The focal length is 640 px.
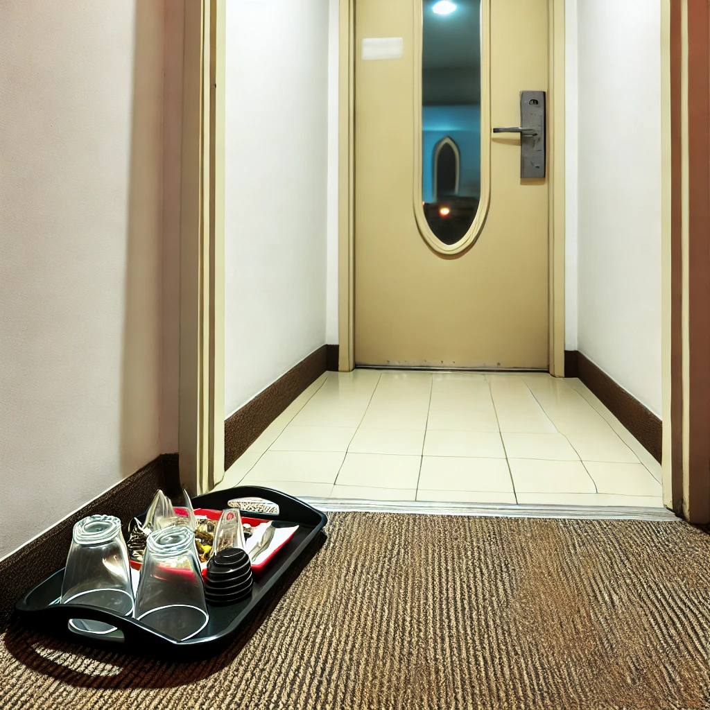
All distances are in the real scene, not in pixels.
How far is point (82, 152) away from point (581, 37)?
2590mm

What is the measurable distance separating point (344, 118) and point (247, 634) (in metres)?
2.70

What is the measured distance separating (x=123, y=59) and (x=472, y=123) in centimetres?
221

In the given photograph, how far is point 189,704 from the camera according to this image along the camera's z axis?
0.74 m

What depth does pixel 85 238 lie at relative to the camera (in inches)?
43.1

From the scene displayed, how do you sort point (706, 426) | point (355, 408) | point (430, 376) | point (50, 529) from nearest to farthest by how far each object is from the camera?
point (50, 529)
point (706, 426)
point (355, 408)
point (430, 376)

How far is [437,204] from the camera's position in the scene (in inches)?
124

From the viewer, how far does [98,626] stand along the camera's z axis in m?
0.86

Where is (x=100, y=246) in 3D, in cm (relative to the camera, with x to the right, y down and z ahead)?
(-46, -20, 114)

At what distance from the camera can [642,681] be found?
0.78m

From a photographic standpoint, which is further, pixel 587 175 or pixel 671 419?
pixel 587 175

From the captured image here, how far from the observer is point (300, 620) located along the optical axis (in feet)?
3.04

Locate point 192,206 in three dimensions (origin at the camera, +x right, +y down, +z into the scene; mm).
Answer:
(-353, -323, 1382)

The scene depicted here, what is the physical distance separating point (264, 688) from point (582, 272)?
2.54 m

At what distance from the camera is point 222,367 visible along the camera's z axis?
1.52m

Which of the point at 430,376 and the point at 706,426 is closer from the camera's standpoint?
the point at 706,426

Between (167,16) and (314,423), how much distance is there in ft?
4.19

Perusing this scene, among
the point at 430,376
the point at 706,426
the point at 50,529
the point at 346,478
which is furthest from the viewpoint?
the point at 430,376

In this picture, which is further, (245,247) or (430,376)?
(430,376)

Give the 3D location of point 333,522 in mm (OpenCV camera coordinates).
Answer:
(-43, 343, 1305)

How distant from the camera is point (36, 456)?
97cm

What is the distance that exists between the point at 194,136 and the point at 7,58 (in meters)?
0.52

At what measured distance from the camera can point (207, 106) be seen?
4.61 feet
